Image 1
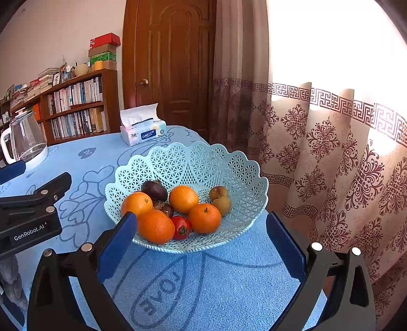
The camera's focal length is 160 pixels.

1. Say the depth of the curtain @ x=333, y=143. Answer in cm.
37.8 centimetres
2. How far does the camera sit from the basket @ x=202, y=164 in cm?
29.4 centimetres
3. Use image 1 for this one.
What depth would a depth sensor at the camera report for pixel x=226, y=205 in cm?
20.4 centimetres
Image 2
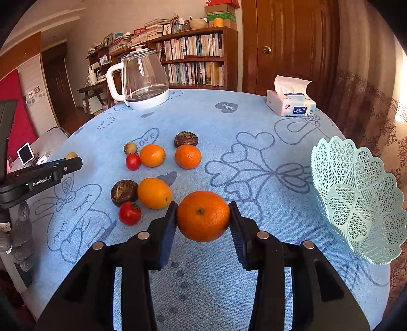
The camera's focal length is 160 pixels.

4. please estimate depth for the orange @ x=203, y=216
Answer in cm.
9.8 centimetres
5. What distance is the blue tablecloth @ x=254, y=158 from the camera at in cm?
24.3 centimetres
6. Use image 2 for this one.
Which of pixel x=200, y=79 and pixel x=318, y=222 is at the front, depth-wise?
Pixel x=318, y=222
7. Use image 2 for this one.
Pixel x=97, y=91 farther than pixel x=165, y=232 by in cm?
226.7 centimetres
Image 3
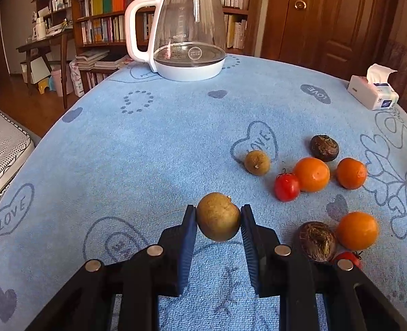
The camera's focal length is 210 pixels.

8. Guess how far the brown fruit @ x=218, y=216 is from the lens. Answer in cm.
10.8 centimetres
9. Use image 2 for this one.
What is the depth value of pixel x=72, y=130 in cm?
204.7 centimetres
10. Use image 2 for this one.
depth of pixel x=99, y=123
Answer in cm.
38.5 centimetres
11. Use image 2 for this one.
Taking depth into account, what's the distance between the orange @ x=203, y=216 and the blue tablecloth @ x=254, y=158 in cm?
17.4 centimetres
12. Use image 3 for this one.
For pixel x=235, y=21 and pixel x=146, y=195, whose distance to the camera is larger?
Pixel x=235, y=21
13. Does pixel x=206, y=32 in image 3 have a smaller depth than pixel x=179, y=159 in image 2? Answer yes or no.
No
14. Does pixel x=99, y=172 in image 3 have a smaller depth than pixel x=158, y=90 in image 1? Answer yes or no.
Yes
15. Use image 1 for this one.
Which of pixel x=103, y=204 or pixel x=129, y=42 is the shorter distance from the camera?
Pixel x=103, y=204
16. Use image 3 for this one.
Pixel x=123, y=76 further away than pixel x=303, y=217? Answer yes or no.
Yes
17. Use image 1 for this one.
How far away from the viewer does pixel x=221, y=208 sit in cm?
20.1 centimetres
